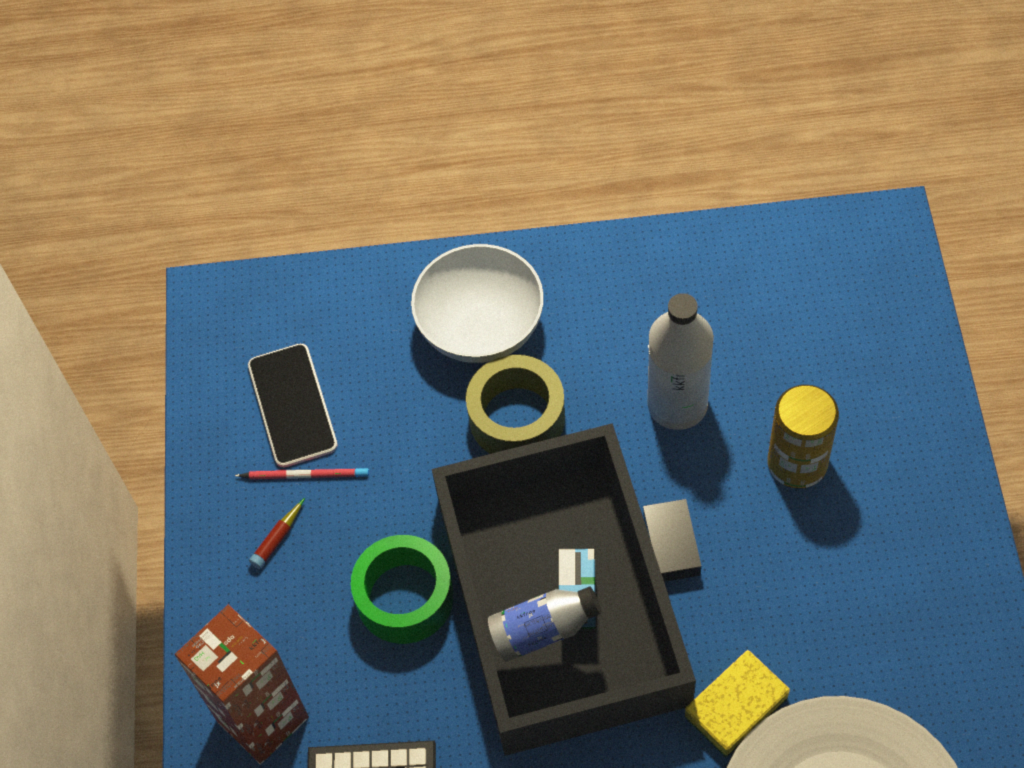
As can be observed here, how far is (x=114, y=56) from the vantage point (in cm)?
311.8

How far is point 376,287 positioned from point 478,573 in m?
0.390

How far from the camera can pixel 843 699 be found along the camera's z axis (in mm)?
1778

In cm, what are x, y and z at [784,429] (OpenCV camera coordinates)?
(28.2, 4.7, 182.1)

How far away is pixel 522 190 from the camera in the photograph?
2.925 metres

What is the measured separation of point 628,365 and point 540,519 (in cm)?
21.7

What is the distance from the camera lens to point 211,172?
2980mm

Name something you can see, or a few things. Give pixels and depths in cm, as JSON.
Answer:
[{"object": "bowl", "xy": [477, 302], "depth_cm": 205.3}, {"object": "box", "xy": [243, 683], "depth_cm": 164.1}]

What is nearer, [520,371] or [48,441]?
[520,371]

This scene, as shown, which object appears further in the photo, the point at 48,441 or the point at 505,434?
the point at 48,441

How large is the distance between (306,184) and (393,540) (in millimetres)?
1224

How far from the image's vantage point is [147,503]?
8.792 feet

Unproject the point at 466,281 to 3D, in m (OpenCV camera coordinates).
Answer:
(-0.053, -0.120, 2.053)

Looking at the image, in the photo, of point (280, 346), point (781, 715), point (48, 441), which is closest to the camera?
point (781, 715)

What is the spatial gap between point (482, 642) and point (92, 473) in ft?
2.824

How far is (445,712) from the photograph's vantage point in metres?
1.816

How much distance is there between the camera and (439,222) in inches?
114.31

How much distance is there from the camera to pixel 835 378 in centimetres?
198.2
